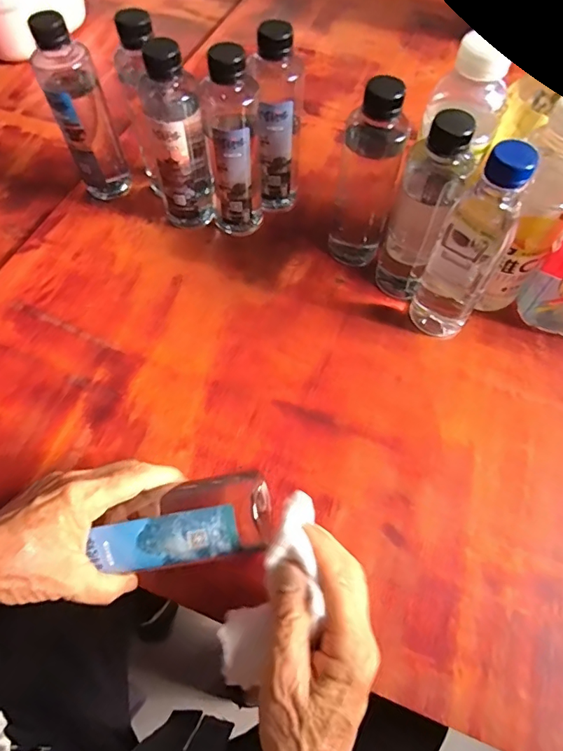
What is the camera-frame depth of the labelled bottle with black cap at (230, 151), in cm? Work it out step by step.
Edges: (227, 42), (234, 236)
Real span across the view: about 18.9 cm
Span in pixels = sqrt((234 - 227)^2 + (236 - 42)^2) = 194 px
Focal length: about 480 px
Depth = focal length * real span / span in pixels = 480 * 18.9 / 194 = 46.8 cm
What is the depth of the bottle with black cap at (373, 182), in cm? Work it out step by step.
Edges: (390, 75), (346, 265)
Real span across the view: about 18.0 cm
Span in pixels = sqrt((390 - 346)^2 + (265 - 75)^2) = 195 px
Depth = focal length * real span / span in pixels = 480 * 18.0 / 195 = 44.3 cm
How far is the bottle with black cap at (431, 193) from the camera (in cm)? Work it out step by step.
Edges: (465, 112), (379, 289)
Real span across the view: about 17.5 cm
Span in pixels = sqrt((465 - 379)^2 + (289 - 112)^2) = 197 px
Depth = focal length * real span / span in pixels = 480 * 17.5 / 197 = 42.6 cm
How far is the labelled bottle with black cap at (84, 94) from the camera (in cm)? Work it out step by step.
Edges: (41, 10), (112, 198)
Real span across the view: about 20.6 cm
Span in pixels = sqrt((112 - 41)^2 + (198 - 10)^2) = 201 px
Depth = focal length * real span / span in pixels = 480 * 20.6 / 201 = 49.2 cm
